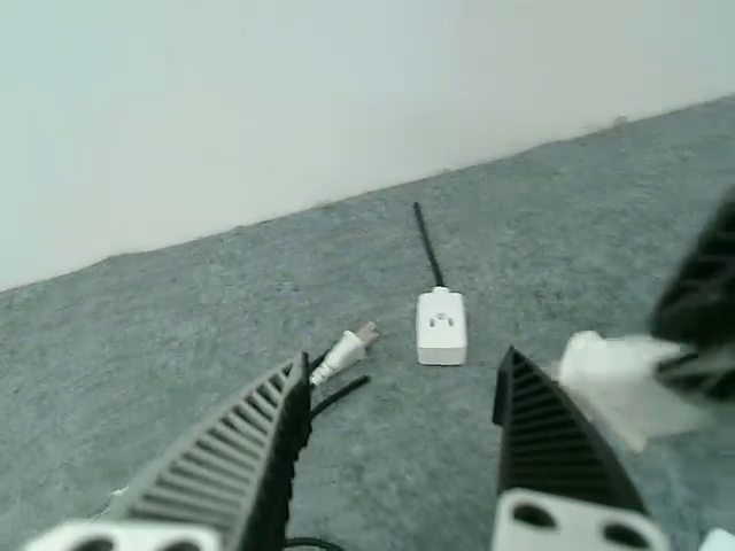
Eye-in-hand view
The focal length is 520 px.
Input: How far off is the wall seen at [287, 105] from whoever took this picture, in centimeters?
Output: 42.4 cm
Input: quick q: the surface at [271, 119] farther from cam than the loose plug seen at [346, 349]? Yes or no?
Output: Yes
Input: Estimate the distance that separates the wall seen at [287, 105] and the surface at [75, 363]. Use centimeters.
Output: 25.3 cm
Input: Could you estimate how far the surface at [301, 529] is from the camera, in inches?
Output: 10.3 in
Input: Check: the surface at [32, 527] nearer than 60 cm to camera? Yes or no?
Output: Yes
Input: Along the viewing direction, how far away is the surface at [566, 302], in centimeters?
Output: 35.5 cm
